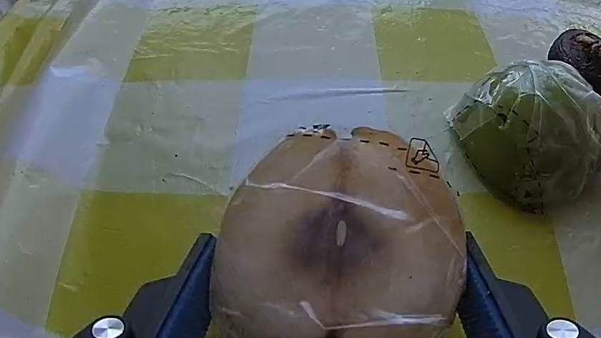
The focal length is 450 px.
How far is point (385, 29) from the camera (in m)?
0.21
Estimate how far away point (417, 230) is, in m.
0.10
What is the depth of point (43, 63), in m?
0.17
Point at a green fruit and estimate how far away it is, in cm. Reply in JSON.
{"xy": [530, 125], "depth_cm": 13.8}
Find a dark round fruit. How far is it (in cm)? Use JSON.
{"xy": [581, 50], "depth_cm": 17.5}
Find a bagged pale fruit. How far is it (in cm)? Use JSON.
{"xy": [341, 258], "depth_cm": 9.4}
